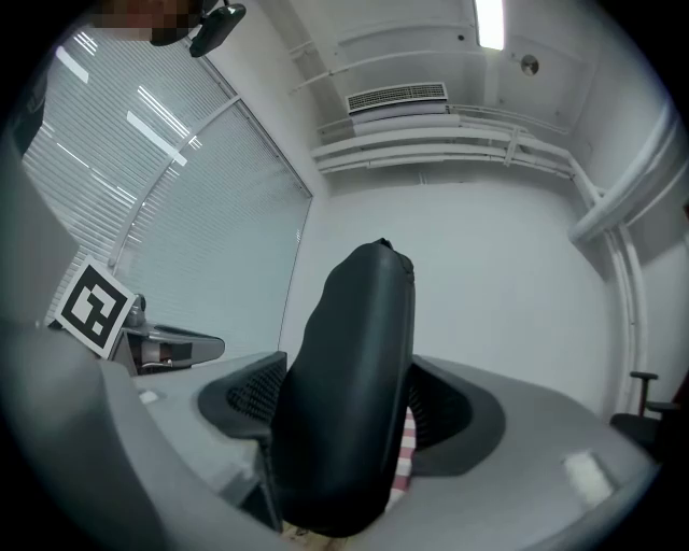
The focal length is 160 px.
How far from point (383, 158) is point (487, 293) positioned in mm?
1511

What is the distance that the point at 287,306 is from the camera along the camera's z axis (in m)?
1.239

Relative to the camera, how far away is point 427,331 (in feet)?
3.530

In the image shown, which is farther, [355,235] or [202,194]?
[355,235]

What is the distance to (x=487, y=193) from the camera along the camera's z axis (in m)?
1.214

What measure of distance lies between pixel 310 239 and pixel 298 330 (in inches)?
33.46

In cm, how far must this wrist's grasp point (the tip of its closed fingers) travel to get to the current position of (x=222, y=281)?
94.2

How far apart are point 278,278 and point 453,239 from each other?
1452mm

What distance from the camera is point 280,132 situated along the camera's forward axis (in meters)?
1.017

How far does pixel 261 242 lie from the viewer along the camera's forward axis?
3.314 ft

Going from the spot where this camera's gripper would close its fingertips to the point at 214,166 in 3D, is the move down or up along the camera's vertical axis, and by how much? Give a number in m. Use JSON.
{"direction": "up", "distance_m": 0.660}

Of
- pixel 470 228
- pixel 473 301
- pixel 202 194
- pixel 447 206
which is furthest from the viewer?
pixel 447 206

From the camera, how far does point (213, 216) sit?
70.0 centimetres

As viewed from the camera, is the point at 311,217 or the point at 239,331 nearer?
the point at 239,331

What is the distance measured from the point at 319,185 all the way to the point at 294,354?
5.519 ft

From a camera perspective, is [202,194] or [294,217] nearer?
[202,194]

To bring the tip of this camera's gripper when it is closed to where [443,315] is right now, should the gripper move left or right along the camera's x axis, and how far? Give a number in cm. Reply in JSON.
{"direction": "right", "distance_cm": 71.3}

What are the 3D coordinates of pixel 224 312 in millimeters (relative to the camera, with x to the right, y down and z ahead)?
(-679, 206, 770)

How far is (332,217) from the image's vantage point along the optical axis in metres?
1.729

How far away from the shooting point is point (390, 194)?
1.579m

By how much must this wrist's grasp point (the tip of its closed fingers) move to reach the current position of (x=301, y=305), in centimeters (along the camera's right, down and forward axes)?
(-38.7, 20.8, 128.8)

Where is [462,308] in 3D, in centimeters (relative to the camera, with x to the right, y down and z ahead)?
(85.2, 24.1, 103.9)

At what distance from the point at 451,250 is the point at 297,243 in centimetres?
129.5

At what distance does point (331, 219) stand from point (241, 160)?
3.474 ft

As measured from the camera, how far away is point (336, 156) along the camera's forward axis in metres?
1.545

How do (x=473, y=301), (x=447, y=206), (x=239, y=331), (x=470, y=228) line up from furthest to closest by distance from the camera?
(x=447, y=206) > (x=470, y=228) > (x=473, y=301) > (x=239, y=331)

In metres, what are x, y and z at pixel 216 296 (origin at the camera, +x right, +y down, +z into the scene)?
(-0.695, 0.112, 0.734)
